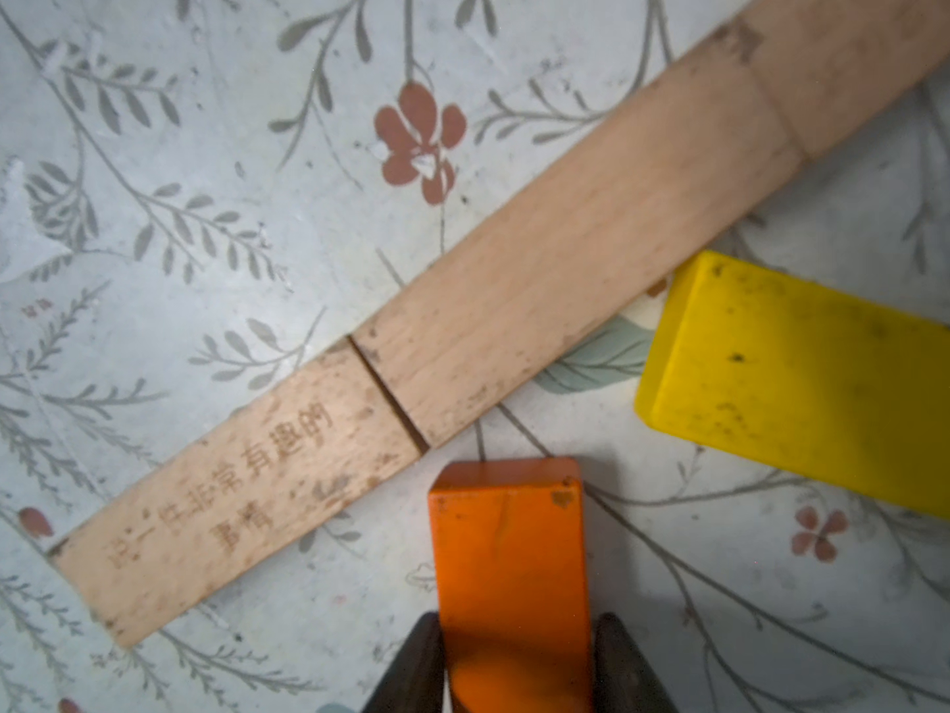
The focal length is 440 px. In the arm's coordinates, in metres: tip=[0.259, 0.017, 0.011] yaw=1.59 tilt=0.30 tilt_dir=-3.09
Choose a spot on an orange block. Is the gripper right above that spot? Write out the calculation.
Orange block: at (504, 540)
Spot straight below the gripper: (524, 640)
Gap right in the image: about -0.003 m
Gap up in the image: about 0.026 m
Image right, in the arm's axes = (cos(yaw), sin(yaw)) = (cos(1.59), sin(1.59)) = (-0.019, 1.000)
Image up, in the arm's axes = (-sin(yaw), cos(yaw)) = (-1.000, -0.019)
Move = gap right * image right + gap up * image up = -0.003 * (-0.019, 1.000) + 0.026 * (-1.000, -0.019) = (-0.026, -0.003) m
New position = tip + move = (0.259, 0.017) + (-0.026, -0.003) = (0.233, 0.014) m
Distance to move = sqrt((-0.026)^2 + (-0.003)^2) = 0.026 m
Lined up (within 0.02 m)? 0.026 >= 0.02, so no
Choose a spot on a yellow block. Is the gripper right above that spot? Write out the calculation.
Yellow block: at (901, 410)
Spot straight below the gripper: (524, 640)
Gap right in the image: about 0.064 m
Gap up in the image: about 0.050 m
Image right, in the arm's axes = (cos(yaw), sin(yaw)) = (cos(1.59), sin(1.59)) = (-0.019, 1.000)
Image up, in the arm's axes = (-sin(yaw), cos(yaw)) = (-1.000, -0.019)
Move = gap right * image right + gap up * image up = 0.064 * (-0.019, 1.000) + 0.050 * (-1.000, -0.019) = (-0.051, 0.063) m
New position = tip + move = (0.259, 0.017) + (-0.051, 0.063) = (0.208, 0.080) m
Distance to move = sqrt((-0.051)^2 + 0.063^2) = 0.081 m
Lined up (within 0.02 m)? 0.081 >= 0.02, so no
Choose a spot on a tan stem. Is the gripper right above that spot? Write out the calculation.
Tan stem: at (526, 274)
Spot straight below the gripper: (524, 640)
Gap right in the image: about 0.000 m
Gap up in the image: about 0.070 m
Image right, in the arm's axes = (cos(yaw), sin(yaw)) = (cos(1.59), sin(1.59)) = (-0.019, 1.000)
Image up, in the arm's axes = (-sin(yaw), cos(yaw)) = (-1.000, -0.019)
Move = gap right * image right + gap up * image up = 0.000 * (-0.019, 1.000) + 0.070 * (-1.000, -0.019) = (-0.070, -0.001) m
New position = tip + move = (0.259, 0.017) + (-0.070, -0.001) = (0.189, 0.016) m
Distance to move = sqrt((-0.070)^2 + (-0.001)^2) = 0.070 m
Lined up (within 0.02 m)? 0.070 >= 0.02, so no
